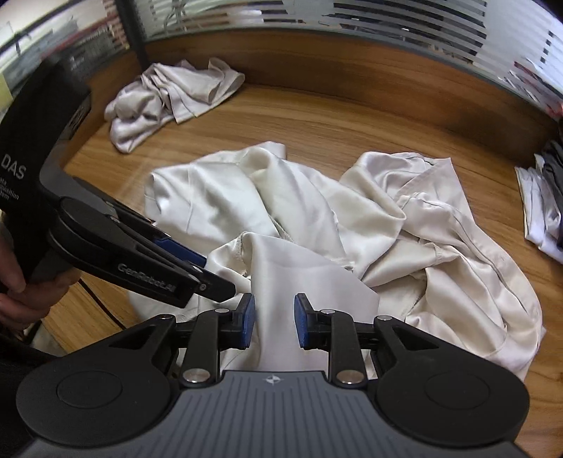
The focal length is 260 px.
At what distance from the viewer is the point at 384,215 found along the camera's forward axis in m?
0.266

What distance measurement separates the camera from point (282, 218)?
259mm

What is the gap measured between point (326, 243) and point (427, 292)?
11.1 centimetres

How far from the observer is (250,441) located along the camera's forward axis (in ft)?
0.117

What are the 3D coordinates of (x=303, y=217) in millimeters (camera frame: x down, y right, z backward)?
(-16, 26, -261)

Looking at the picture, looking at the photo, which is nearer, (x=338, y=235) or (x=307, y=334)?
(x=307, y=334)

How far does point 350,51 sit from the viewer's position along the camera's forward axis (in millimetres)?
364

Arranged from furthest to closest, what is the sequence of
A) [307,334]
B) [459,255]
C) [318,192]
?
[318,192] → [459,255] → [307,334]

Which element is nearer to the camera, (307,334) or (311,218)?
(307,334)

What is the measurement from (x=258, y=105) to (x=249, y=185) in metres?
0.254

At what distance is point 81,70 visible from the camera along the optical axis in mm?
393

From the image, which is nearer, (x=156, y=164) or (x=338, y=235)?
(x=338, y=235)

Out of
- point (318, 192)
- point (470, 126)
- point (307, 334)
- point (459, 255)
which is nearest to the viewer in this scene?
point (307, 334)

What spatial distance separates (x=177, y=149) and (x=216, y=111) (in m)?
0.115

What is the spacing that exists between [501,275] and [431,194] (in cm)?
14.7

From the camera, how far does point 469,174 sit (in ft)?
1.104

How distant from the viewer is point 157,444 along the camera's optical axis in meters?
0.032

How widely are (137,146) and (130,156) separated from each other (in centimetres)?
2.8

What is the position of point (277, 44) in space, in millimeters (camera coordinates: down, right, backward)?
(-356, 2, -406)

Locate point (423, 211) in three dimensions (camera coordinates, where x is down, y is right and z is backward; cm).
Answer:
(-2.6, 17.1, -27.4)

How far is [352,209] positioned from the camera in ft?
0.944

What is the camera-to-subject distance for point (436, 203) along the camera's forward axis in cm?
29.2
